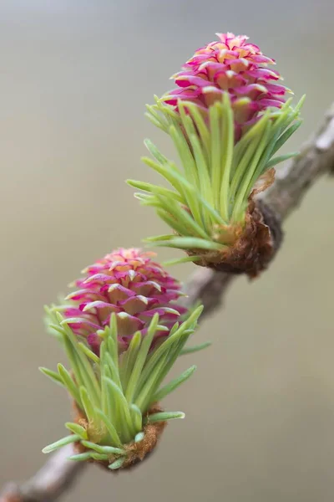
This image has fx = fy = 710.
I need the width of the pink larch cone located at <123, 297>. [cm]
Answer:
1.1 cm.
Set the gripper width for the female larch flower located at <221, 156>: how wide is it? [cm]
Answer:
1.2 cm.
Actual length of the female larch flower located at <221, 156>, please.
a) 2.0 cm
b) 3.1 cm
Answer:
a)
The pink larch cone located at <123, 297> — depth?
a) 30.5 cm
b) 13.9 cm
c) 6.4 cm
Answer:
c)
